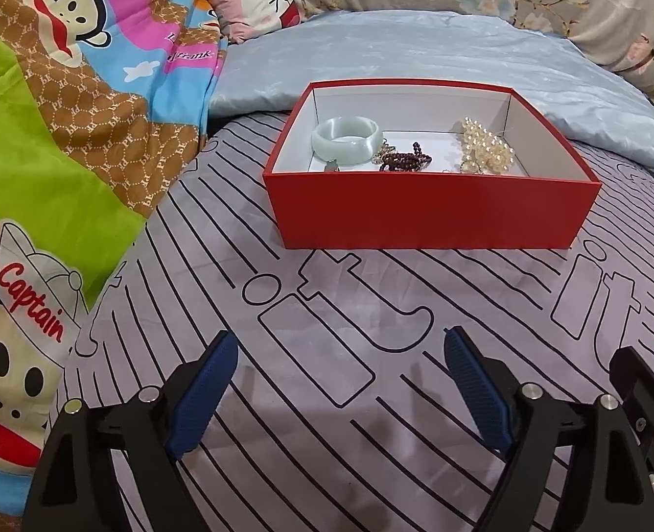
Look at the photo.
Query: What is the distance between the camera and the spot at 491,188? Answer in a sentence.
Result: The z-distance from the camera to the spot at 491,188 is 15.2 cm.
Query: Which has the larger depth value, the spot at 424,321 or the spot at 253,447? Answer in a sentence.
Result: Between the spot at 253,447 and the spot at 424,321, the one that lies farther from the camera is the spot at 424,321.
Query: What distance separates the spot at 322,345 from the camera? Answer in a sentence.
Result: Measured from the camera, the spot at 322,345 is 17.0 cm away.
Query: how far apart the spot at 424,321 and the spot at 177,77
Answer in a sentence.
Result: The distance of the spot at 424,321 from the spot at 177,77 is about 49.0 cm.
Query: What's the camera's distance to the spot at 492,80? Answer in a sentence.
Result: The distance between the lens and the spot at 492,80 is 33.2 cm.
